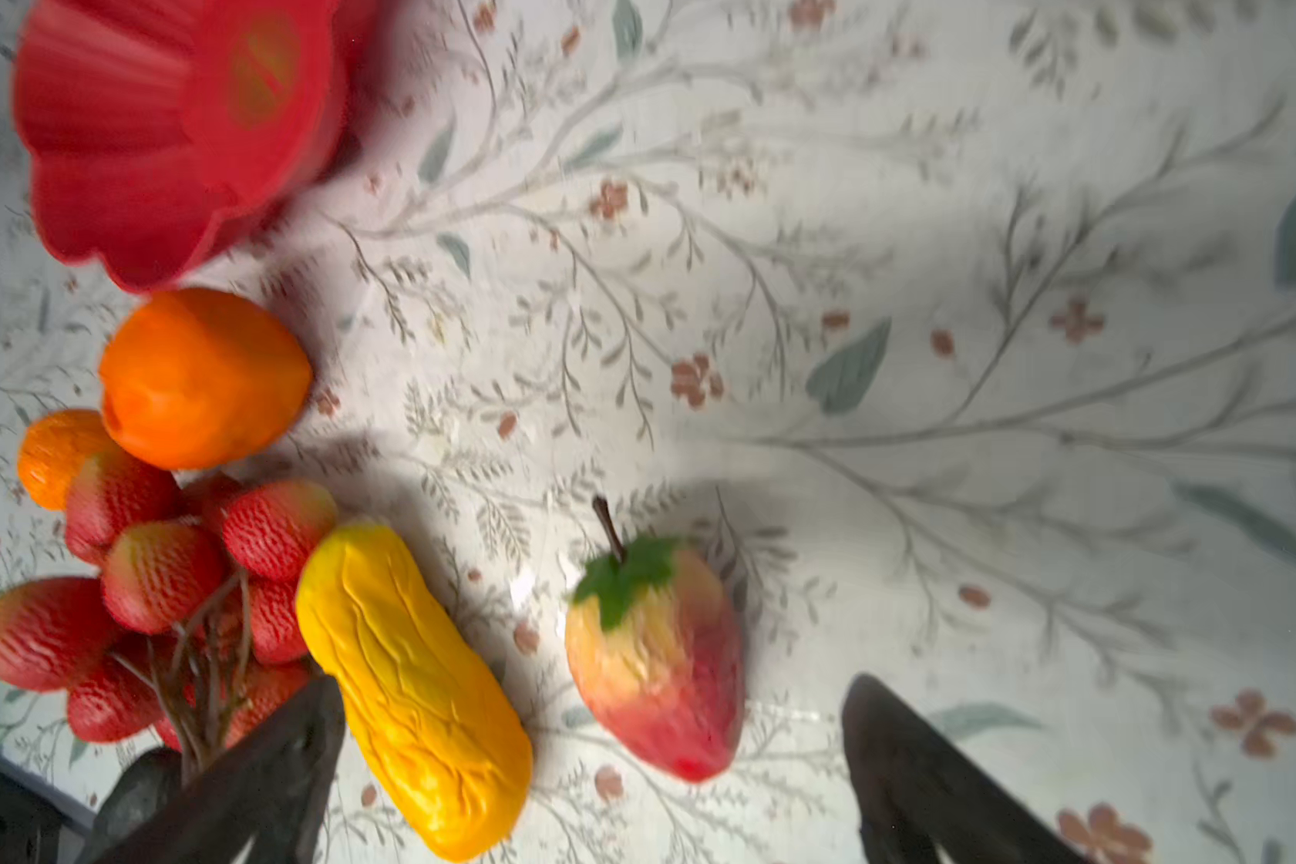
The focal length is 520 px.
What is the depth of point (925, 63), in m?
0.166
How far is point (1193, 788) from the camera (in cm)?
13.3
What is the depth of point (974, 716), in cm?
15.1
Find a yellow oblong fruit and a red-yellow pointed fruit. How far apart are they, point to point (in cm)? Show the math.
Yellow oblong fruit: at (429, 711), depth ≈ 17.9 cm
Red-yellow pointed fruit: at (48, 630), depth ≈ 18.2 cm
Gap in the image plane ≈ 13.7 cm
Depth gap = 18.2 - 17.9 = 0.3 cm
Distance = √(gap in the image plane² + depth gap²) = √(13.7² + 0.3²) = 13.7 cm
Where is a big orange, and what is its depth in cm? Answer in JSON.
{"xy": [207, 374], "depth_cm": 20.6}
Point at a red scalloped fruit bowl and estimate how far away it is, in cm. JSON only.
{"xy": [182, 62], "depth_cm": 30.6}
